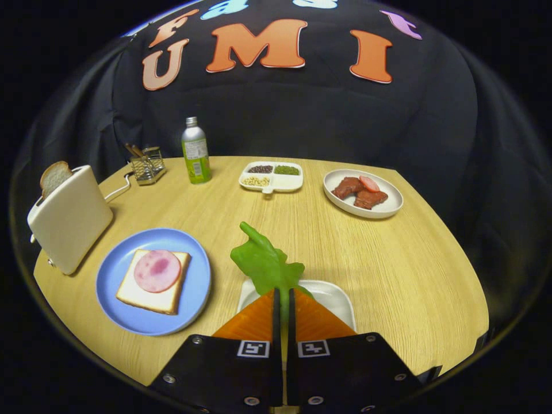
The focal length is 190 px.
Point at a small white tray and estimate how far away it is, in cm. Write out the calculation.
Pixel: (286, 183)
Edge pixels: (239, 177), (303, 177)
Size in the image = 303 - 239 = 64 px
Real size: about 16.5 cm
Distance from the camera = focal length * real size / size in the image = 190 * 16.5 / 64 = 49.0 cm
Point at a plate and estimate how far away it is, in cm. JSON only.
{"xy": [332, 181], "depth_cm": 47.1}
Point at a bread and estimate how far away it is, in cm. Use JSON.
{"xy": [161, 302], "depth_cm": 16.5}
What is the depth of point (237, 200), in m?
0.40
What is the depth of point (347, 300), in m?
0.20
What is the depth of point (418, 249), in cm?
29.2
